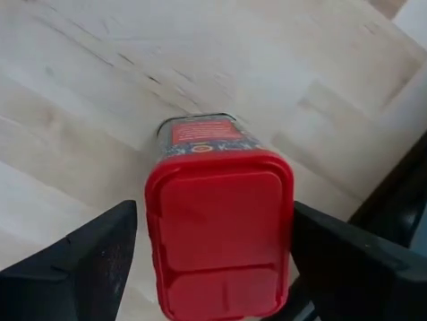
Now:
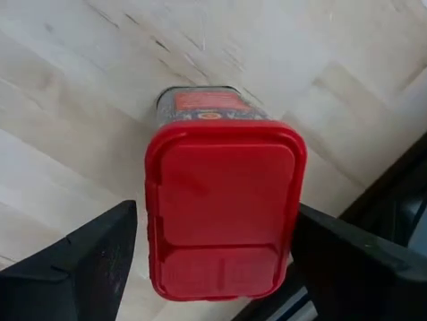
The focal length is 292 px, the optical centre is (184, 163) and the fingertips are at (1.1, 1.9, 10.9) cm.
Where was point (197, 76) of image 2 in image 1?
[189, 105]
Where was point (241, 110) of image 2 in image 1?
[232, 140]
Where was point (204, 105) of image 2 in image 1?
[198, 137]
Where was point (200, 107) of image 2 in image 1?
[194, 139]
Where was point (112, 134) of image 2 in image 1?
[114, 165]
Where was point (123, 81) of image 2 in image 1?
[121, 114]
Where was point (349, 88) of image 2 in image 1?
[334, 106]
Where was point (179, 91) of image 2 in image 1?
[177, 123]
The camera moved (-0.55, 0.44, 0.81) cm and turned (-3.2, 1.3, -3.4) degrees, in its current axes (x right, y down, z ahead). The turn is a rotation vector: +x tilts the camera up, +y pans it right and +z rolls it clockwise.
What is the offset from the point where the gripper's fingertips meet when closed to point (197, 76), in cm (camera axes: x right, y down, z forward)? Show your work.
Same point in image 1: (189, 105)
Lens distortion: small
Corrected for the turn = (189, 105) rotated by (3.2, -1.3, 3.4) degrees = (186, 88)
Shift in y = 88 − 76 = 12 px
Pixels from centre = 88 − 163 = -75 px
Depth = (focal length × move down − pixels from centre × move ahead) ÷ shift = (292 × 0.44 − (-75) × 0.81) ÷ 12 = (128.48 − (-60.75)) ÷ 12 = 189.23 ÷ 12 = 15.8 cm
Right of the camera = (x − centre x) × depth ÷ focal length = (197 − 184) × 15.8 ÷ 292 = 0.7 cm
Down from the camera = (y − centre y) × depth ÷ focal length = (76 − 163) × 15.8 ÷ 292 = -4.7 cm
From the fingertips = (right, down, depth) − fingertips = (0.7, -4.7, 15.8) − (1.1, 1.9, 10.9) = (-0.4, -6.6, 4.9) cm
Between the fingers? no
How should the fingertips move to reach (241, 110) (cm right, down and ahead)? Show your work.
Same point in image 1: (232, 140)
Lens distortion: small
Corrected for the turn = (232, 140) rotated by (3.2, -1.3, 3.4) degrees = (227, 126)
Shift in y = 126 − 110 = 16 px
Pixels from centre = 126 − 163 = -37 px
Depth = (focal length × move down − pixels from centre × move ahead) ÷ shift = (292 × 0.44 − (-37) × 0.81) ÷ 16 = (128.48 − (-29.97)) ÷ 16 = 158.45 ÷ 16 = 9.9 cm
Right of the camera = (x − centre x) × depth ÷ focal length = (241 − 184) × 9.9 ÷ 292 = 1.9 cm
Down from the camera = (y − centre y) × depth ÷ focal length = (110 − 163) × 9.9 ÷ 292 = -1.8 cm
From the fingertips = (right, down, depth) − fingertips = (1.9, -1.8, 9.9) − (1.1, 1.9, 10.9) = (0.8, -3.7, -1.0) cm
Between the fingers? no
